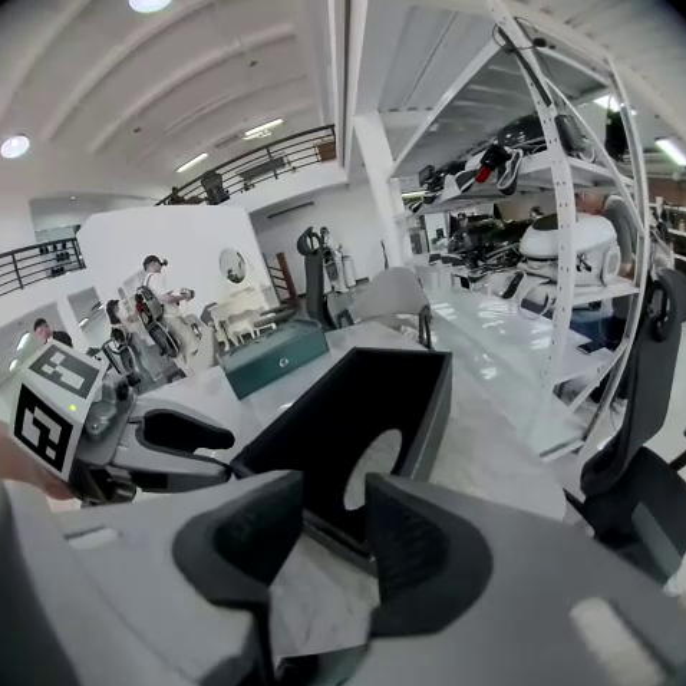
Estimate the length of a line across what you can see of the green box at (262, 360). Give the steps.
True size ≈ 23.5 cm
Edges: (229, 378), (321, 329)
Size in pixels = sqrt((321 - 229)^2 + (378 - 329)^2) = 104 px
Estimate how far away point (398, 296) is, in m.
1.16
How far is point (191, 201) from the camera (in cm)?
371.1
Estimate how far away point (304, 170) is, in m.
3.40
